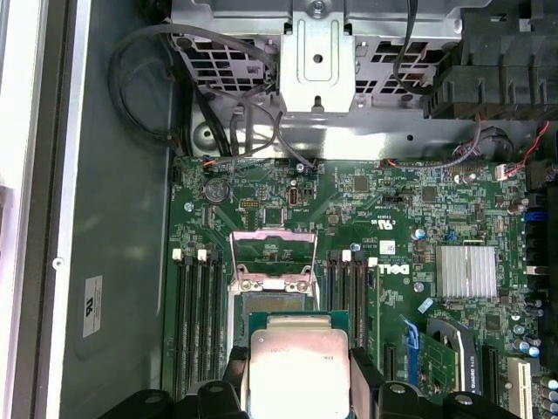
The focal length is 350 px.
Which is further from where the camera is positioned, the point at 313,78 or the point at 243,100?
the point at 243,100

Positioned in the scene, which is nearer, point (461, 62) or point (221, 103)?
point (461, 62)

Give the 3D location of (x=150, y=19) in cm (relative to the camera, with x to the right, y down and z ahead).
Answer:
(-8.8, -13.2, 23.2)

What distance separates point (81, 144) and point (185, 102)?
0.182 metres

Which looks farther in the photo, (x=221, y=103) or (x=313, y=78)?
(x=221, y=103)

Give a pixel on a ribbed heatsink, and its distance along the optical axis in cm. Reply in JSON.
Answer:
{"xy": [470, 271], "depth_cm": 27.6}

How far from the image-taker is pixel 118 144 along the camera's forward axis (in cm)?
20.4

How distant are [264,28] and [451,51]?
128 mm

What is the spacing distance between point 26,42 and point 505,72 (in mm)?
419

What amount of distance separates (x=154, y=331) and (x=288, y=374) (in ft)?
0.561

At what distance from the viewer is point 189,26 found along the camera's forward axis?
0.205 metres

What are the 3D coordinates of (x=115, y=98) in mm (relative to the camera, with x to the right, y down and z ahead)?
(-92, -65, 193)

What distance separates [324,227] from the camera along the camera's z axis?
0.960 feet

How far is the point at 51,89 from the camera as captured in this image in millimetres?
149

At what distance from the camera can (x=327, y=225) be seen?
0.961 ft

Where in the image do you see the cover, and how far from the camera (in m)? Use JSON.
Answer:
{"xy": [271, 257], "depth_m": 0.291}

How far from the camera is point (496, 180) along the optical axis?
294mm

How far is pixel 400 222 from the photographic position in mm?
292

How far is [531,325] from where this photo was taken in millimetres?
281
